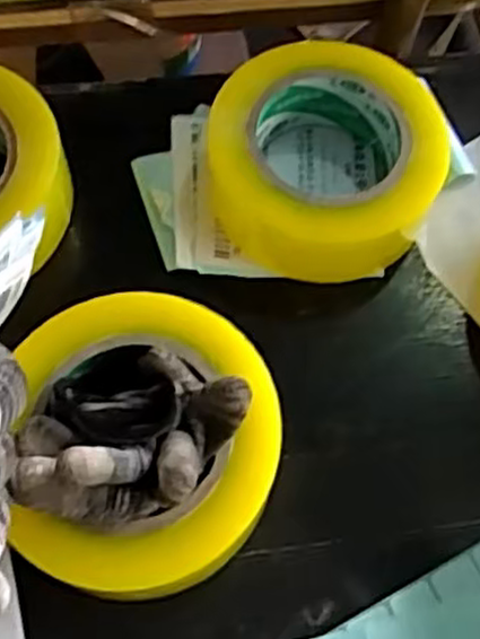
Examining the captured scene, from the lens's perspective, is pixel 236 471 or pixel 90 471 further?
pixel 236 471

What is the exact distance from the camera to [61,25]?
1.530ft

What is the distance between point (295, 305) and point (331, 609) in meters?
0.14

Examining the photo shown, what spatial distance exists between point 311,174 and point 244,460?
17.7 centimetres

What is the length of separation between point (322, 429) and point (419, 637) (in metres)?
0.10

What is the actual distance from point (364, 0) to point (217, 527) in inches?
12.14

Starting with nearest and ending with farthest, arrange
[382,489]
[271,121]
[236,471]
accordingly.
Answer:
[236,471] < [382,489] < [271,121]

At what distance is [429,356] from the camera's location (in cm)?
40.9

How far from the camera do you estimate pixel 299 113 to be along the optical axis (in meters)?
0.45

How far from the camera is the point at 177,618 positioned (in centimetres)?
36.7

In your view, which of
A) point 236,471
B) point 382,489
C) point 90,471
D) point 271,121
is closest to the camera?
point 90,471

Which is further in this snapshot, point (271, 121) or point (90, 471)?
point (271, 121)

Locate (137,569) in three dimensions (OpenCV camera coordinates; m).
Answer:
(-0.040, 0.097, 0.333)

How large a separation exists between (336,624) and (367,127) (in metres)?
0.25

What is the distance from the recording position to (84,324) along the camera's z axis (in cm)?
36.9

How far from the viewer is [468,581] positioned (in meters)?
0.36

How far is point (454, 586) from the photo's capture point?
0.37 m

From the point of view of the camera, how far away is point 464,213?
440 millimetres

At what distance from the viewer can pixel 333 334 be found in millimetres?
414

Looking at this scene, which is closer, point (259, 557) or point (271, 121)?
point (259, 557)

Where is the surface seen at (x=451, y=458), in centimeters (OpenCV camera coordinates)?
(10.0, 6.5, 39.0)

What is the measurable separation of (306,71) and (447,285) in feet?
0.44

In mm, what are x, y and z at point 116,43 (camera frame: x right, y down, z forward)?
(-76, -170, 493)
